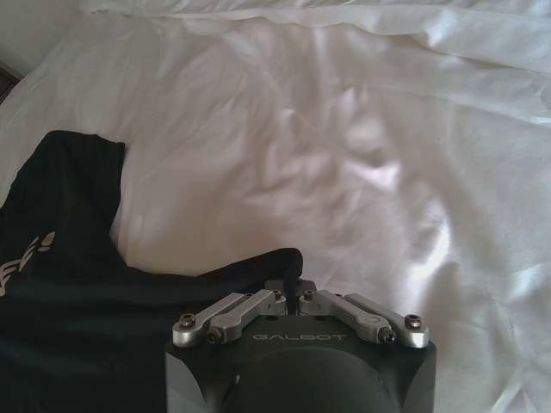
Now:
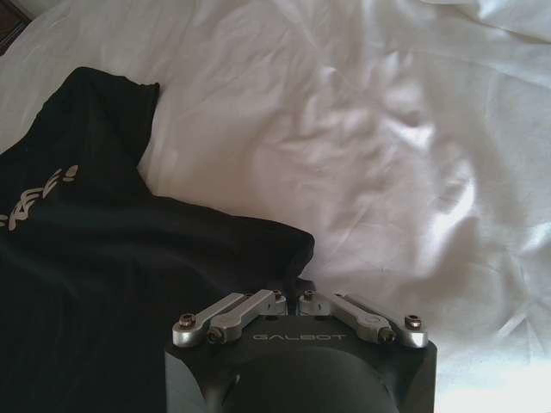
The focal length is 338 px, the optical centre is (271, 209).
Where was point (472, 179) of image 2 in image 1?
[445, 219]
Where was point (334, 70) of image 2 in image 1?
[293, 112]
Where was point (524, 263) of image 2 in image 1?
[513, 314]
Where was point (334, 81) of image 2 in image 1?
[294, 124]
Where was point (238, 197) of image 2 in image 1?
[205, 261]
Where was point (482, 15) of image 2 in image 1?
[432, 43]
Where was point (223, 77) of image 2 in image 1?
[185, 130]
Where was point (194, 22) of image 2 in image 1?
[157, 75]
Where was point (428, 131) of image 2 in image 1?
[393, 169]
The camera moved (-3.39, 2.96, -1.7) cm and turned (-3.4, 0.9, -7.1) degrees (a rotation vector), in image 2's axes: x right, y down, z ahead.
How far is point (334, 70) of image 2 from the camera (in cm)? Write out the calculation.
Match in image 1: (293, 112)
Lens distortion: small
With the camera's turn undone = (293, 112) rotated by (3.4, -0.9, 7.1) degrees = (301, 93)
Disparity in x = 301 − 334 = -33 px
Pixels from centre = 301 − 271 = 30 px
Depth = (focal length × move right − pixels from centre × move ahead) ÷ disparity = (338 × (-3.39) − 30 × (-1.7)) ÷ (-33) = (-1145.82 − (-51)) ÷ (-33) = -1094.82 ÷ (-33) = 33.2 cm
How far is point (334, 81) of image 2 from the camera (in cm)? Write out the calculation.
Match in image 1: (294, 124)
Lens distortion: small
With the camera's turn undone = (294, 124) rotated by (3.4, -0.9, 7.1) degrees = (301, 106)
Disparity in x = 301 − 334 = -33 px
Pixels from centre = 301 − 271 = 30 px
Depth = (focal length × move right − pixels from centre × move ahead) ÷ disparity = (338 × (-3.39) − 30 × (-1.7)) ÷ (-33) = (-1145.82 − (-51)) ÷ (-33) = -1094.82 ÷ (-33) = 33.2 cm
